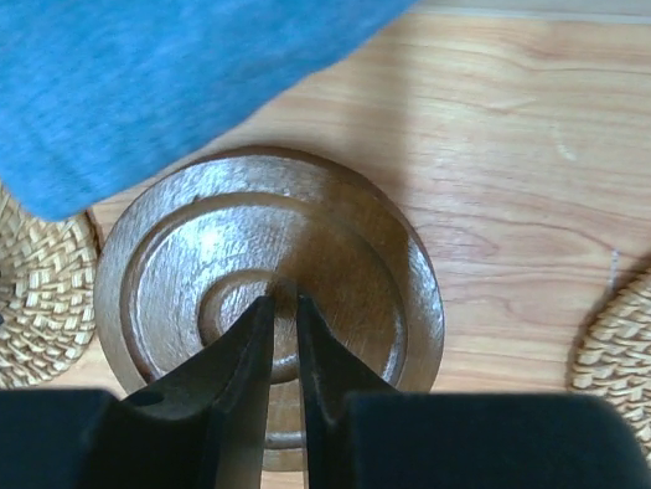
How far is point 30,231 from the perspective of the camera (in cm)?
15.2

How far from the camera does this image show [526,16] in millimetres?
121

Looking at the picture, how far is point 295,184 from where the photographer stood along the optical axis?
135 millimetres

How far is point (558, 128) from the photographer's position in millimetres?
129

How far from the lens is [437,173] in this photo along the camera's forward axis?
136mm

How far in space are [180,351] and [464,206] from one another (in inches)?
3.90

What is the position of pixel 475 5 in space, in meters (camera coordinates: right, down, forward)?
(0.037, -0.059, 0.121)

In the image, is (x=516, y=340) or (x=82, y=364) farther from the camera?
(x=82, y=364)

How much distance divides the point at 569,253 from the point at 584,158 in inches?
1.08

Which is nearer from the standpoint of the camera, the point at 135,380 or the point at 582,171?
the point at 582,171

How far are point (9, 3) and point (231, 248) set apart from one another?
0.086 m

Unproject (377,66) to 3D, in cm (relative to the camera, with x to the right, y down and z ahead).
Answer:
(1.4, -4.7, 12.8)

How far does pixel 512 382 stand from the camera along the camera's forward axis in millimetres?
157

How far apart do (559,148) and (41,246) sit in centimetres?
15.9

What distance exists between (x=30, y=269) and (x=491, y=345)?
0.152 meters

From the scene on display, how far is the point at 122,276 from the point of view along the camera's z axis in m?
0.147

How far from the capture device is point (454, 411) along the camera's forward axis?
3.4 cm

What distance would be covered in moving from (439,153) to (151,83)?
0.095 m

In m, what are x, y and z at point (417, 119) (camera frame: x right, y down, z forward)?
(0.025, -0.034, 0.132)

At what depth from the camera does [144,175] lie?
0.206ft

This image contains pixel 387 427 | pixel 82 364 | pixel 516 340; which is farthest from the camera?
pixel 82 364

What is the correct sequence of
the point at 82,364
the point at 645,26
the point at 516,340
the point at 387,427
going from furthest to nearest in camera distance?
the point at 82,364 > the point at 516,340 > the point at 645,26 > the point at 387,427

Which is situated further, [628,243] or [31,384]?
[31,384]
